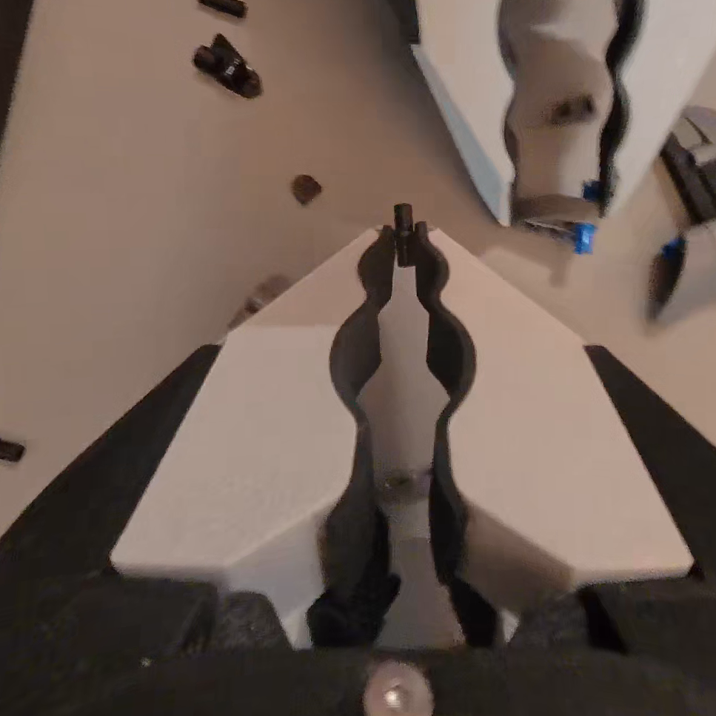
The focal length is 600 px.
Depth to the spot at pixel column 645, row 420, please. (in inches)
3.2 in.
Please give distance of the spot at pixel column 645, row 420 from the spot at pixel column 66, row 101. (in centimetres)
19.2 cm.
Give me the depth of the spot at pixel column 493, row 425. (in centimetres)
8.1 cm.
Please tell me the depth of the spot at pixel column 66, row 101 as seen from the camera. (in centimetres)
18.8 cm.
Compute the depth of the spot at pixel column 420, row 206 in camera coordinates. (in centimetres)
18.5 cm.
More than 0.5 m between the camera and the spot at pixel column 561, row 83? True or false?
False.
